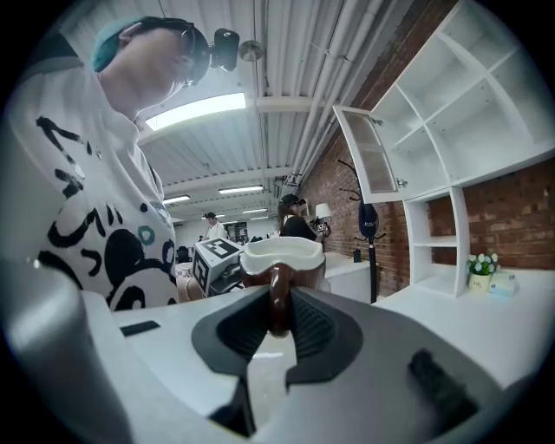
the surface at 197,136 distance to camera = 6.1 ft.
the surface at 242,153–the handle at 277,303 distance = 10.1 ft.
